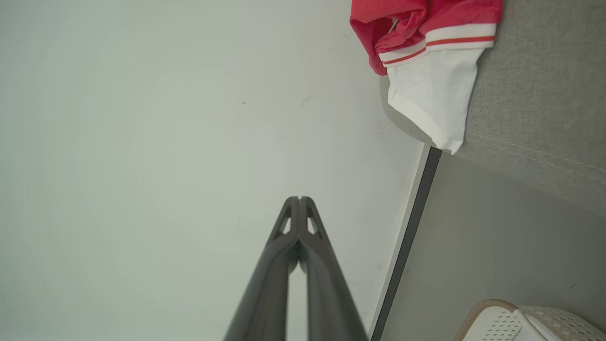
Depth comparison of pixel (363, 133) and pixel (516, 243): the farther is pixel (363, 133).
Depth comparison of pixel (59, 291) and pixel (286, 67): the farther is pixel (59, 291).
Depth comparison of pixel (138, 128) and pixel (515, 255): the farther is pixel (138, 128).
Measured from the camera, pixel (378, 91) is 62.3 cm away.
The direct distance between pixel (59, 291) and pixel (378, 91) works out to 126.6 cm.
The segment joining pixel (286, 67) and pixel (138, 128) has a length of 43.2 cm.
